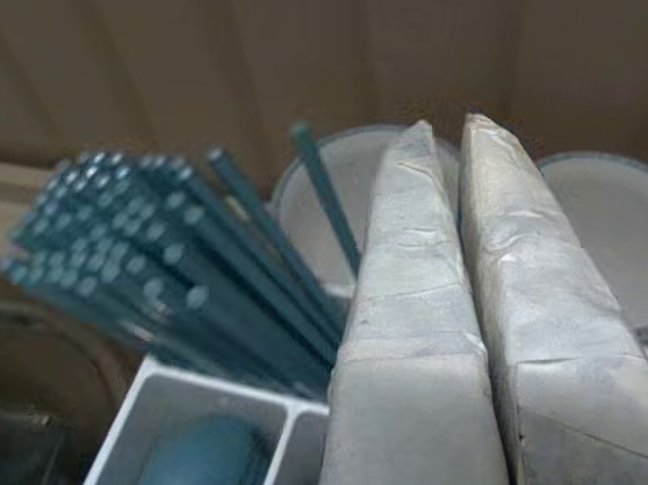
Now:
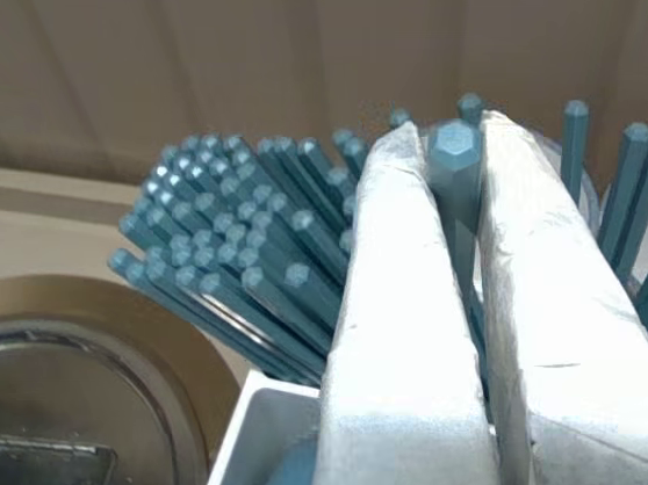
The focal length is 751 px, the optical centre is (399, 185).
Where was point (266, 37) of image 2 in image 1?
[192, 47]
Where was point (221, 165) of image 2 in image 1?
[103, 179]
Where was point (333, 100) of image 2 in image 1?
[260, 103]
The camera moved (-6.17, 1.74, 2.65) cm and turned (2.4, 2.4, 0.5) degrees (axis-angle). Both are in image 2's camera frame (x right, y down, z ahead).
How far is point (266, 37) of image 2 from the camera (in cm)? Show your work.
Match in image 1: (192, 47)
Lens distortion: small
With the camera's turn undone = (192, 47) rotated by (-2.4, -2.4, -0.5) degrees = (158, 80)
Disparity in x = 158 - 266 = -108 px
Pixels from centre = 158 - 399 = -241 px
Depth = (focal length * move right - pixels from centre * move ahead) / disparity = (751 * (-6.17) - (-241) * 2.65) / (-108) = (-4633.67 - (-638.65)) / (-108) = -3995.02 / (-108) = 37.0 cm
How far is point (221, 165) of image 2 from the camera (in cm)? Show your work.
Match in image 1: (103, 179)
Lens distortion: small
With the camera's turn undone = (103, 179) rotated by (-2.4, -2.4, -0.5) degrees = (66, 213)
Disparity in x = 66 - 221 = -155 px
Pixels from centre = 66 - 399 = -333 px
Depth = (focal length * move right - pixels from centre * move ahead) / disparity = (751 * (-6.17) - (-333) * 2.65) / (-155) = (-4633.67 - (-882.45)) / (-155) = -3751.22 / (-155) = 24.2 cm
